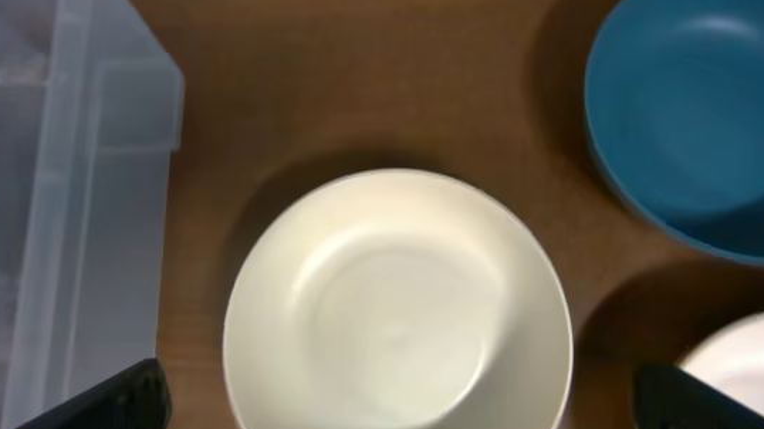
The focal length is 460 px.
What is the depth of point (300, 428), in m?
0.288
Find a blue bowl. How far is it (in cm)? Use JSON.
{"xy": [720, 104], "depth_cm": 33.2}
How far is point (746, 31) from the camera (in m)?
0.332
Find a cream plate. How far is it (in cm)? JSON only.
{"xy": [396, 316], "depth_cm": 31.4}
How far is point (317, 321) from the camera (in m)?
0.317
